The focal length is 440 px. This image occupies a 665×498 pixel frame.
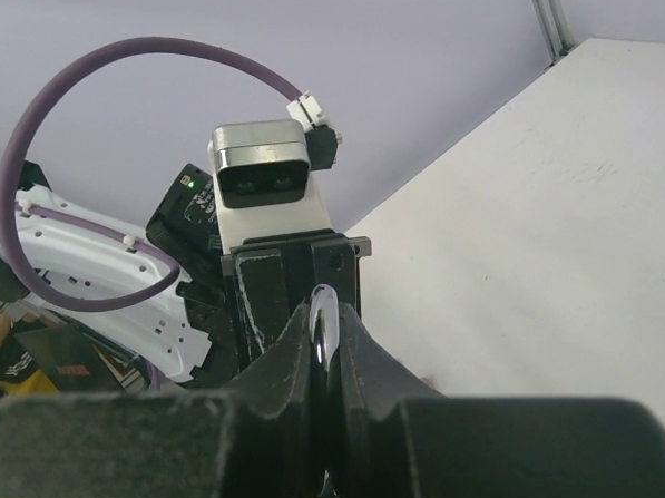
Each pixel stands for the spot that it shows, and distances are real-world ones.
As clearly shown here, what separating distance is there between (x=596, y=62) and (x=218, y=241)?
0.710 meters

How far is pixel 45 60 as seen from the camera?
2.010 feet

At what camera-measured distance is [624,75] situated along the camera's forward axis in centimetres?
64.0

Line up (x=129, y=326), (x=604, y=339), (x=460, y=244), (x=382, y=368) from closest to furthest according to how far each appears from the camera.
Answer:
(x=382, y=368) < (x=604, y=339) < (x=129, y=326) < (x=460, y=244)

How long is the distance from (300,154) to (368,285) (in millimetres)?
489

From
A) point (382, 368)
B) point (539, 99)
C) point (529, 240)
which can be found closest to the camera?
point (382, 368)

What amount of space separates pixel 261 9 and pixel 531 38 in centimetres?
49.5

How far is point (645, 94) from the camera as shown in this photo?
1.941ft

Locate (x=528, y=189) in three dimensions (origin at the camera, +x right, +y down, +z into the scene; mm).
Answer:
(271, -81, 602)

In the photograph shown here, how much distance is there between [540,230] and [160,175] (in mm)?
591

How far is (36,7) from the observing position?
1.912 ft

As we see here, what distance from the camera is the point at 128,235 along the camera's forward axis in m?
0.362

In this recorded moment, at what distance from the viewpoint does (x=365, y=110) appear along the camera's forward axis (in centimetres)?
78.2

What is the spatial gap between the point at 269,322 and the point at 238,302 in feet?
0.085

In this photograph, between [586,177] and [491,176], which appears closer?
[586,177]

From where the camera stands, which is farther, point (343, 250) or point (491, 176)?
point (491, 176)

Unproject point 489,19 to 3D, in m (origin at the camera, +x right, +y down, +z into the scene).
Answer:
(0.274, -0.400, 0.763)

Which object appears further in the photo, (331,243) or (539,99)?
(539,99)

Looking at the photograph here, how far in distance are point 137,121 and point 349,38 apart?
14.35 inches

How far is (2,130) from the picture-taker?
0.639 metres

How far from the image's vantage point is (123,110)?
2.197ft

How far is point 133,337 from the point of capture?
1.567 ft

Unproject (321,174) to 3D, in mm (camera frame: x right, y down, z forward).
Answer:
(-21, -139, 819)
